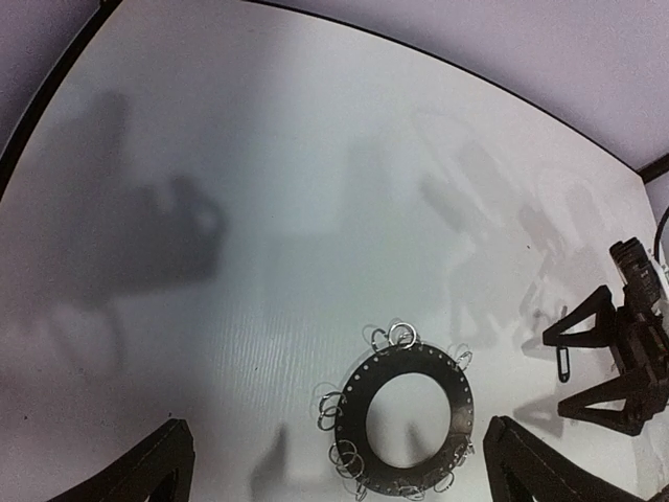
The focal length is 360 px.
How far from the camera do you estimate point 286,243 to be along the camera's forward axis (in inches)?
12.02

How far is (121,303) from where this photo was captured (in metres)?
0.246

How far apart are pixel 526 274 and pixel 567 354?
0.117 metres

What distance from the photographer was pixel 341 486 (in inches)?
9.76

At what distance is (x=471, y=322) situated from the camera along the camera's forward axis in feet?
1.102

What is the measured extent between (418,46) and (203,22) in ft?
1.086

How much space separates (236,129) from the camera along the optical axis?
32.8cm

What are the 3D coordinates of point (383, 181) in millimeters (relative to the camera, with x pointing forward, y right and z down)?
(359, 56, -73)

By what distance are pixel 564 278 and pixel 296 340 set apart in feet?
1.197

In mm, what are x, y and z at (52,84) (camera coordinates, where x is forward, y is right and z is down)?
(288, -308, -189)

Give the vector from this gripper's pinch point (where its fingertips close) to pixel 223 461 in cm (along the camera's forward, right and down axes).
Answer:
(13.8, -8.1, 10.2)

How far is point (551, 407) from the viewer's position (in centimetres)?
33.4

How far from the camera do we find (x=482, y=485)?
28.0 cm

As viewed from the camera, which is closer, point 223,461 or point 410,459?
point 223,461

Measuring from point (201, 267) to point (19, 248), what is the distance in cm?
17.0

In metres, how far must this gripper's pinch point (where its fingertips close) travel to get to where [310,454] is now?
0.190

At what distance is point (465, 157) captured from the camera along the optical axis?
414 mm

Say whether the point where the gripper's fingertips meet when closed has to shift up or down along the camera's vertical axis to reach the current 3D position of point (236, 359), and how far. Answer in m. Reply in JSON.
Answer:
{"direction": "down", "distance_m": 0.027}

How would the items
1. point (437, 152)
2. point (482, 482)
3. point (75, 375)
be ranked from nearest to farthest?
1. point (75, 375)
2. point (482, 482)
3. point (437, 152)

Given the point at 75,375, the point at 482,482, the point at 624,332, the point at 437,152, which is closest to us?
the point at 75,375

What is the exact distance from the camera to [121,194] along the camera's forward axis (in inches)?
10.74

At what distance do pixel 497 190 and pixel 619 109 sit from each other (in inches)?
17.31

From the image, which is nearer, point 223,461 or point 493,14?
point 223,461

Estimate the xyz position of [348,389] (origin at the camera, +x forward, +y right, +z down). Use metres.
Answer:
(0.278, 0.017, 0.111)

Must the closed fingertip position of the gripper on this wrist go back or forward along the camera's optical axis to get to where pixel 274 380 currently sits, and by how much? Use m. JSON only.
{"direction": "forward", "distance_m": 0.172}

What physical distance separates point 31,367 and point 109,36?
0.371 metres

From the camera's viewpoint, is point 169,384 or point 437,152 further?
point 437,152
